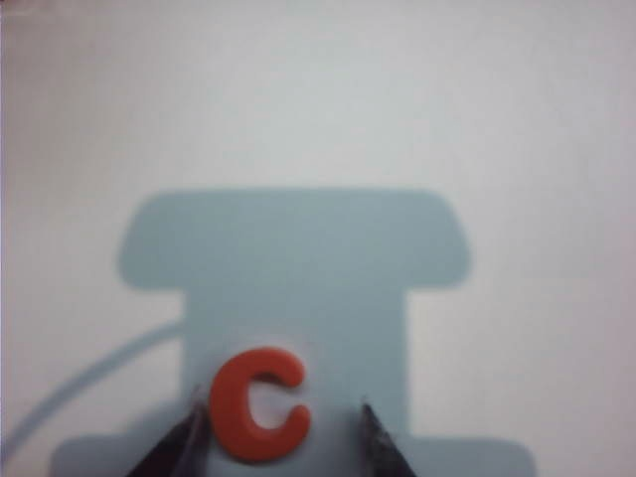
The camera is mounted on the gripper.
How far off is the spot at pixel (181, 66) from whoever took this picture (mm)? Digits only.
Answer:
111
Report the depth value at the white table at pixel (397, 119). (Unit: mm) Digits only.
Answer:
108
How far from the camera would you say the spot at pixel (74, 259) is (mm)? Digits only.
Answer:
105
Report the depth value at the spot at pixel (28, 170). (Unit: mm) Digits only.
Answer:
107
